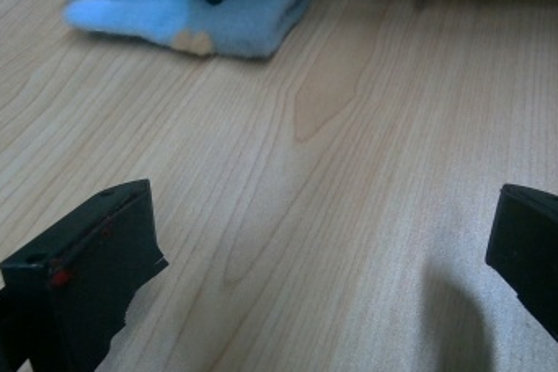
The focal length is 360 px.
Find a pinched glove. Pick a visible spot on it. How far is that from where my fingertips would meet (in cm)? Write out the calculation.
Where the fingertips would meet: at (318, 208), depth ≈ 11.4 cm
Pinched glove: at (188, 17), depth ≈ 16.1 cm
Ahead = object depth - fingertip depth = 16.1 - 11.4 = 4.7 cm
Right of the fingertips ≈ -5.6 cm
Down from the fingertips ≈ -8.4 cm
Total distance = sqrt(ahead^2 + right^2 + down^2) = sqrt(4.7^2 + (-5.6)^2 + (-8.4)^2) = 11.1 cm
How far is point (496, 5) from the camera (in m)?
0.176
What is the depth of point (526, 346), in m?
0.095
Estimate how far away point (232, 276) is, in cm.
10.9
